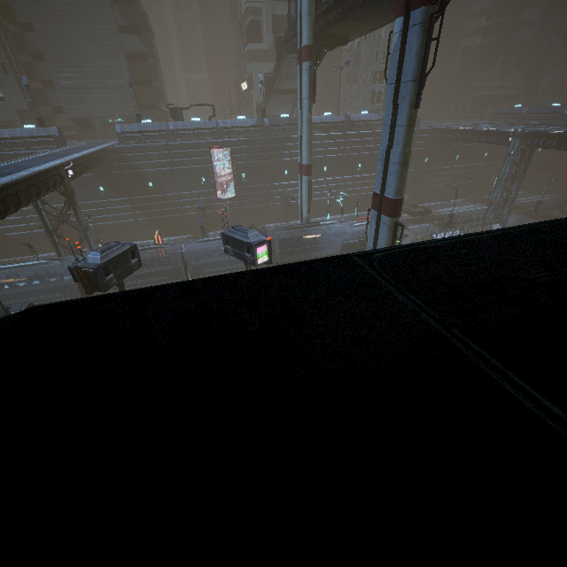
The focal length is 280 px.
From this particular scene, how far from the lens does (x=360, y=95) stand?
54562 millimetres

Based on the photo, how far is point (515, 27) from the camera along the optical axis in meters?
54.4

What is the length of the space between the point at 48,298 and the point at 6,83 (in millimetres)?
33991

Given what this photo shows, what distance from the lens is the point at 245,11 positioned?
156 ft

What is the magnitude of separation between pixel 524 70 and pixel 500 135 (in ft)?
136

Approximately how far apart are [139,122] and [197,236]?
15.2 m

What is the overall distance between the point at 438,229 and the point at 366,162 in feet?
48.2

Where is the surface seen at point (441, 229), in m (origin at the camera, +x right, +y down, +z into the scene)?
(20.08, -6.81, 36.00)

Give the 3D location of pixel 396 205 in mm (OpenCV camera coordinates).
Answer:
(6369, -4421, 15984)

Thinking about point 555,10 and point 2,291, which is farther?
point 555,10

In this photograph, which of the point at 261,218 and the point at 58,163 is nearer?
the point at 58,163

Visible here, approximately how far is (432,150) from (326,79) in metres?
33.4

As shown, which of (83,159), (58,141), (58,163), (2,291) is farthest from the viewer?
(58,141)

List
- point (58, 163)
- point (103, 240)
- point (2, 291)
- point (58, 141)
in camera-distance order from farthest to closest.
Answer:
point (103, 240)
point (58, 141)
point (2, 291)
point (58, 163)

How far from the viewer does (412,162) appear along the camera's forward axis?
45.6 m

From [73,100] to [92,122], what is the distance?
3074mm

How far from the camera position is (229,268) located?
92.4 ft

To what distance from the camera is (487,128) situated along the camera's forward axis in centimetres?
3584

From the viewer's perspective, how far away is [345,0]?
19031mm

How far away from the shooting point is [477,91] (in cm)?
5950

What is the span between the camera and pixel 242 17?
50375mm

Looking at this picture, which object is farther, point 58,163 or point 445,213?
point 445,213

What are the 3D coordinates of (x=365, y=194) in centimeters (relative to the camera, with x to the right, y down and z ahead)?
(1322, -1436, 4572)
